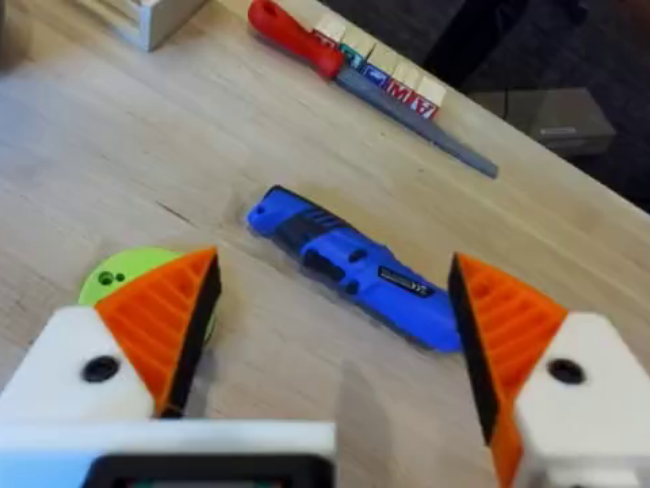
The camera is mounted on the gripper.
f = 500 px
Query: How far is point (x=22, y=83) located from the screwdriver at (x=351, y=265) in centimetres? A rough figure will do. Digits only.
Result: 30
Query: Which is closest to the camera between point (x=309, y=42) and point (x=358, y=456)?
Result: point (x=358, y=456)
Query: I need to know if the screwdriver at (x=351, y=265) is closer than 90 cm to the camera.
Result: Yes.
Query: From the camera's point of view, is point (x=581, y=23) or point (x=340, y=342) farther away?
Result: point (x=581, y=23)
